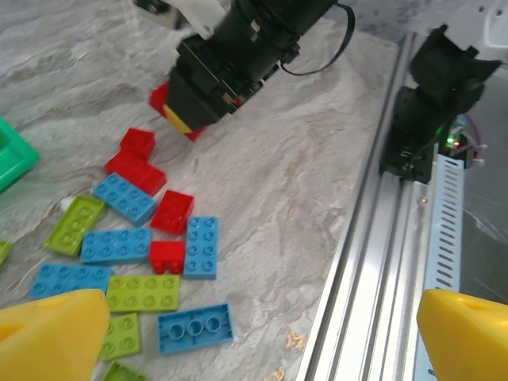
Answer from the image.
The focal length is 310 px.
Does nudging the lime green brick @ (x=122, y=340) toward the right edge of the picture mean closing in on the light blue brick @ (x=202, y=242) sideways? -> Yes
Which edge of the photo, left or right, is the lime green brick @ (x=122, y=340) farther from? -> Right
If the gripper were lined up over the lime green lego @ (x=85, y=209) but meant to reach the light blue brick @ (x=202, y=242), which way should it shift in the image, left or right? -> Right
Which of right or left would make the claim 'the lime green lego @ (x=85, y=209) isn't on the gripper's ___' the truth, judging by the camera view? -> Right
